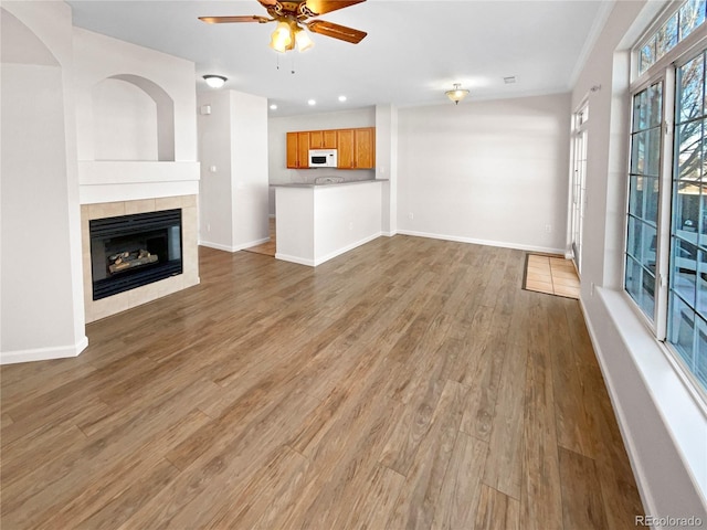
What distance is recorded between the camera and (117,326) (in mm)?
3602

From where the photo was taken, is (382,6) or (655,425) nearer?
(655,425)

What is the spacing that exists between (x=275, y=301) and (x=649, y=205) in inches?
132

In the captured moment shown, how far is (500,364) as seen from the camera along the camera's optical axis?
114 inches

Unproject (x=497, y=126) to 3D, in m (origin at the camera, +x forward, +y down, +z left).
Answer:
(6.76, -2.45, -2.55)

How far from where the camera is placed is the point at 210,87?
5844 mm

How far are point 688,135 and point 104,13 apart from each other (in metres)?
4.17

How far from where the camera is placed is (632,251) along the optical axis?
2.70 m

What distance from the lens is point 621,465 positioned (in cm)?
188

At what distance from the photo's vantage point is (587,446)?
2020 mm

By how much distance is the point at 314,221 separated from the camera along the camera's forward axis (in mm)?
5641

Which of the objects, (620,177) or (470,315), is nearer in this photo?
(620,177)

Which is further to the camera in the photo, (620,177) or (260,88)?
(260,88)

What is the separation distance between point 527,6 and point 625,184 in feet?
5.30

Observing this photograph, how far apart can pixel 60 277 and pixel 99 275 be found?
85 cm

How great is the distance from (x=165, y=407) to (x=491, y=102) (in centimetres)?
682

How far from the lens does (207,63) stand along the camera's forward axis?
4566 millimetres

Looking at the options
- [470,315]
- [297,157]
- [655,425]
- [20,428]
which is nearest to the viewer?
[655,425]

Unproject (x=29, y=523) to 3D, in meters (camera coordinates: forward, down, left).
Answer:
(1.58, 1.07, 1.34)

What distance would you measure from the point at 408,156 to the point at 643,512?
6926 millimetres

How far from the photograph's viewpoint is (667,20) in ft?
6.68

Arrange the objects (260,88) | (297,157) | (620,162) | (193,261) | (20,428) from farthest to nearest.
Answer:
1. (297,157)
2. (260,88)
3. (193,261)
4. (620,162)
5. (20,428)

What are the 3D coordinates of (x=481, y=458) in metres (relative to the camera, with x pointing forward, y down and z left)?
(1.95, 0.99, -0.65)
